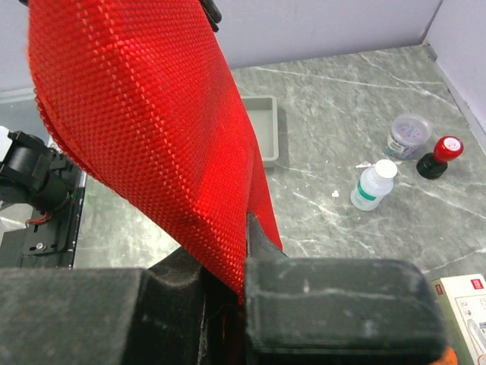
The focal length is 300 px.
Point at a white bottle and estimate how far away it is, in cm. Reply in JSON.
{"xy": [375, 184], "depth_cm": 41.4}
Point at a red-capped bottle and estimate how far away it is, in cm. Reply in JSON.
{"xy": [449, 147], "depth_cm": 43.4}
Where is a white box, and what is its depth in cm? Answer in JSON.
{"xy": [459, 294], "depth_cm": 37.9}
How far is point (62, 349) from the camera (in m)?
0.028
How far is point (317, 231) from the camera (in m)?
0.467
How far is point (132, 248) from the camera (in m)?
0.476
